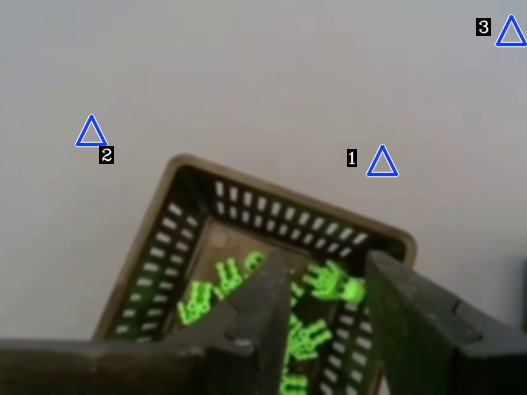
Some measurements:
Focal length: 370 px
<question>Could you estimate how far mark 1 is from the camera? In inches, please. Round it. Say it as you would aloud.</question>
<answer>Nine inches.</answer>
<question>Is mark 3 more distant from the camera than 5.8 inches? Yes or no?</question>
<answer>Yes.</answer>
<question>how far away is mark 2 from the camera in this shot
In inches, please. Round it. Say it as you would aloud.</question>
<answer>Nine inches.</answer>
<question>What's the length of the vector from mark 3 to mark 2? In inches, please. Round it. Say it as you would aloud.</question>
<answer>Eleven inches.</answer>
